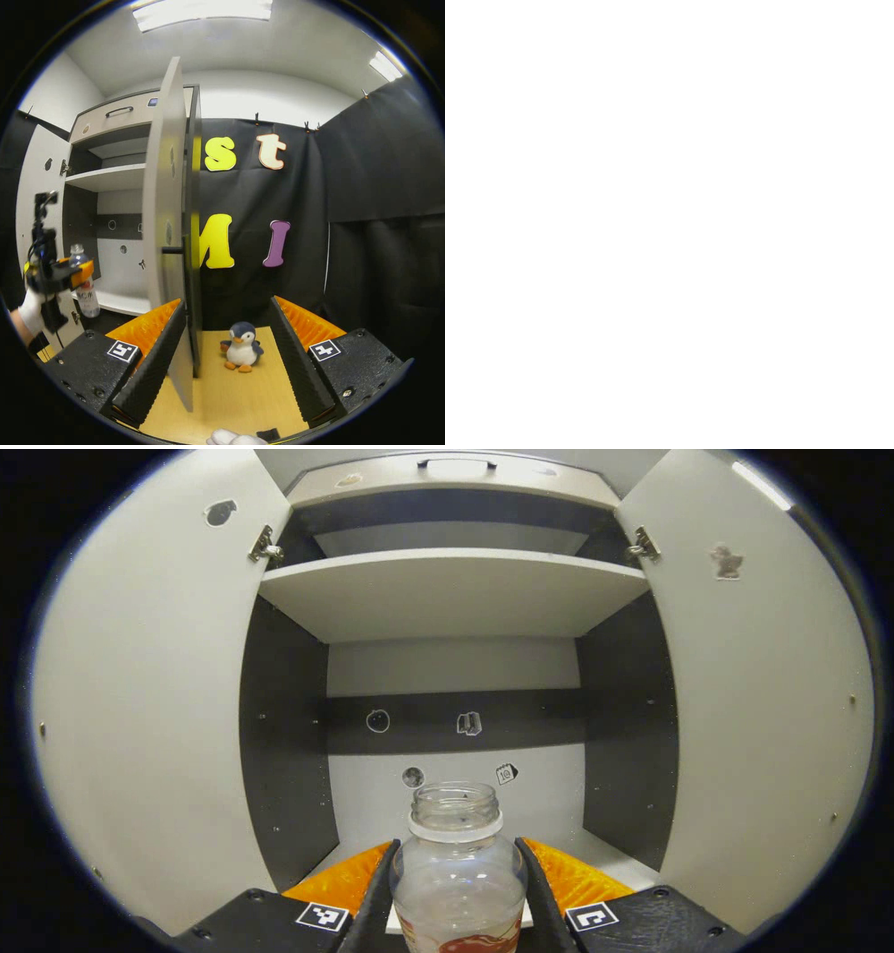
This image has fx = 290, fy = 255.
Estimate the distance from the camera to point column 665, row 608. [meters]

0.235

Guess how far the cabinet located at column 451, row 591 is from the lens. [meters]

0.321

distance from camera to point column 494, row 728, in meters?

0.477

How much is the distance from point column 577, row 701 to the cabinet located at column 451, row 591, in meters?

0.322

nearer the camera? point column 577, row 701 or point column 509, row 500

point column 509, row 500

